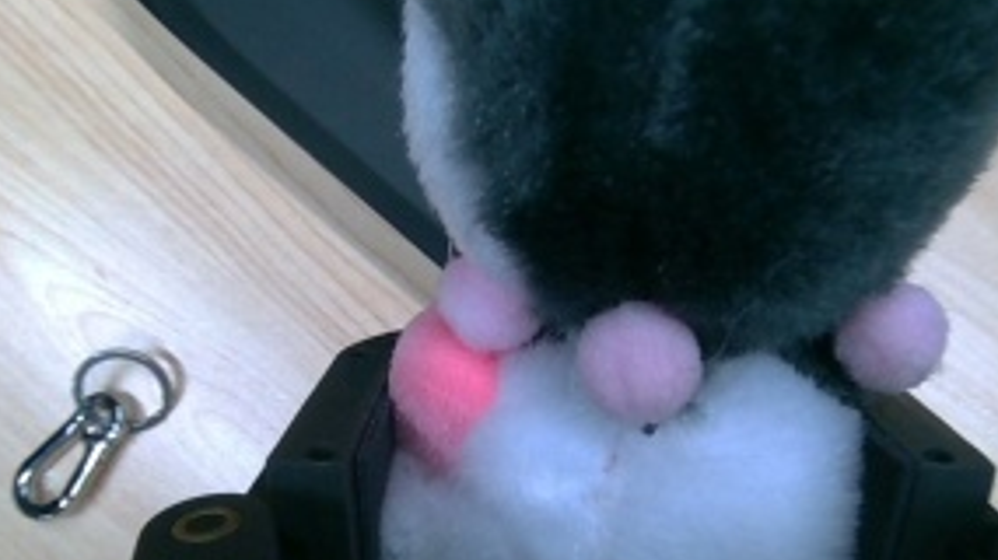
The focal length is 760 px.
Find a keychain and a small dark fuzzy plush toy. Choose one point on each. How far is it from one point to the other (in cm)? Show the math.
Keychain: at (96, 428), depth ≈ 25.0 cm
Small dark fuzzy plush toy: at (709, 113), depth ≈ 6.4 cm
Offset across the image ≈ 16.3 cm
Depth offset = 25.0 − 6.4 = 18.6 cm
Distance = √(offset across the image² + depth offset²) = √(16.3² + 18.6²) = 24.7 cm
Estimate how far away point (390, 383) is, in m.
0.095
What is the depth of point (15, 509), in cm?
25.6
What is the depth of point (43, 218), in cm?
25.6
